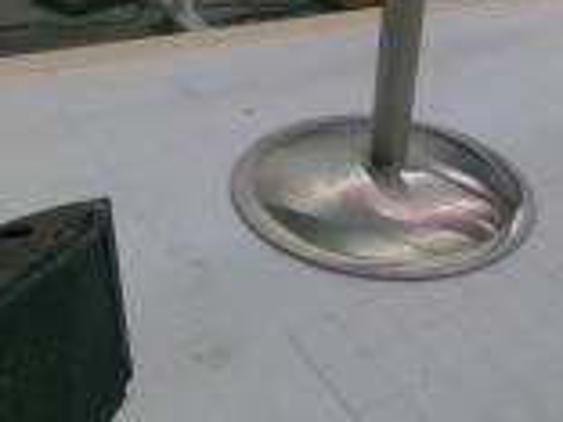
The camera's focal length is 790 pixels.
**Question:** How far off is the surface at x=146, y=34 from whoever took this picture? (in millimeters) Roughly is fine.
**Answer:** 2150 millimeters

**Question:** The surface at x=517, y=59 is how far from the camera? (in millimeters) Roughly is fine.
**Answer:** 540 millimeters

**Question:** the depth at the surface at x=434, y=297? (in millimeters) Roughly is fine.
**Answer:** 321 millimeters

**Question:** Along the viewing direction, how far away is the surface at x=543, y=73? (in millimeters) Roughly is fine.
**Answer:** 521 millimeters

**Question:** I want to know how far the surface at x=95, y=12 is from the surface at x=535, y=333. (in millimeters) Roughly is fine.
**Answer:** 2132 millimeters

